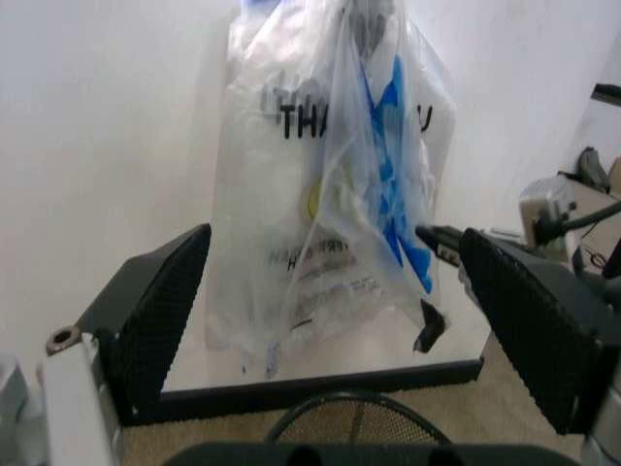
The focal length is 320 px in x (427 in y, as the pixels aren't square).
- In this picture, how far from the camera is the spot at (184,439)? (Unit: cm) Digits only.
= 54.0
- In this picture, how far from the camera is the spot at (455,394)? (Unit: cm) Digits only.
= 75.9
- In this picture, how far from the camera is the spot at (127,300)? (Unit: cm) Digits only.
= 8.0
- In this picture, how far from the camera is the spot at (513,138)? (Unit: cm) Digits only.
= 57.1
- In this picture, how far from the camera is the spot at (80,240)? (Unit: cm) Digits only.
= 40.8
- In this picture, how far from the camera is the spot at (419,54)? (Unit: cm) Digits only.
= 42.9
